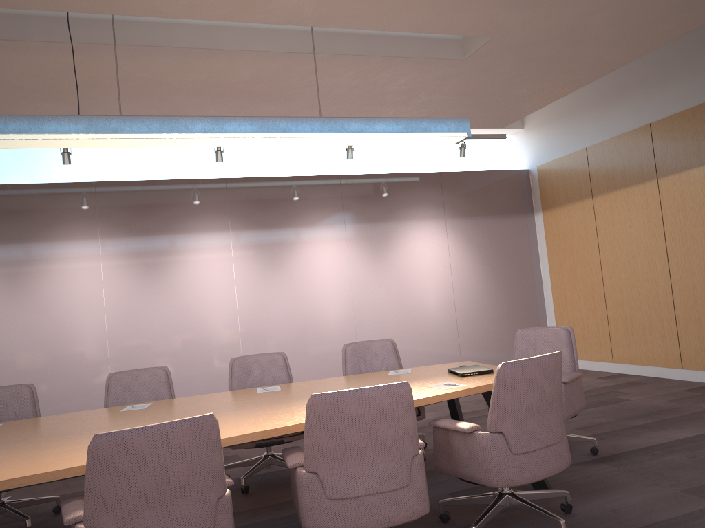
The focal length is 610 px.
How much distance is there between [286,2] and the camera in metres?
3.55

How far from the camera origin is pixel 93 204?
7280 millimetres

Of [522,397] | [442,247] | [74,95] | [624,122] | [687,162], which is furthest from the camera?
[442,247]

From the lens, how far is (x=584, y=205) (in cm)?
837

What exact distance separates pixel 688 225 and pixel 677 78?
166cm

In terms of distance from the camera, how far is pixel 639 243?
296 inches

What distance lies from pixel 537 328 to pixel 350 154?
3.16 m

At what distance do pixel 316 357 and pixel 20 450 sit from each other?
16.8ft

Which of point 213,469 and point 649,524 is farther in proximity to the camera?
point 649,524

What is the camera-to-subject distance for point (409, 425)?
109 inches

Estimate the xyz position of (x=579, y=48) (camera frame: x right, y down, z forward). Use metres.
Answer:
(1.77, -1.68, 4.75)

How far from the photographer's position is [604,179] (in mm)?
7978

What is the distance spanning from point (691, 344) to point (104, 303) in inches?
268

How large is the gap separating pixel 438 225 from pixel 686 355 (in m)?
3.55

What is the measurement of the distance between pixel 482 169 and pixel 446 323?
2.56m

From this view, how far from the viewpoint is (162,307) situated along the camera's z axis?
7.45 metres

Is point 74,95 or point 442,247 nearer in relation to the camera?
point 74,95

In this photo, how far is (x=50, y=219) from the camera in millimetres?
7110

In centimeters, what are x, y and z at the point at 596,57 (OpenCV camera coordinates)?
(199, -169, 499)

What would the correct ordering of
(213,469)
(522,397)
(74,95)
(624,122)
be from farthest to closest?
1. (624,122)
2. (74,95)
3. (522,397)
4. (213,469)

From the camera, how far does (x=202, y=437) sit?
239 centimetres

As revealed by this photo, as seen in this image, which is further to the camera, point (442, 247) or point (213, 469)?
point (442, 247)

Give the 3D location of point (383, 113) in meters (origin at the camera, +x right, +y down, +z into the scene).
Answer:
(0.30, -1.47, 5.92)
